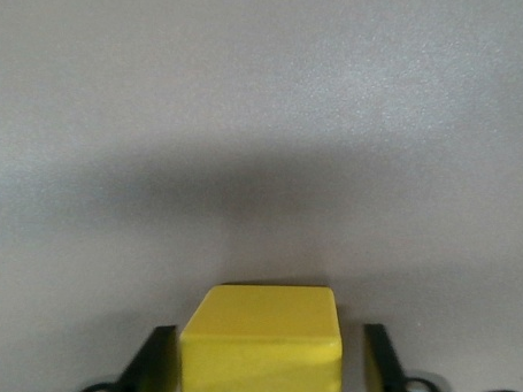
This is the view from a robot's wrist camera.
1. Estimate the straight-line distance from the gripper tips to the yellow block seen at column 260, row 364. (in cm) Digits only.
3.2
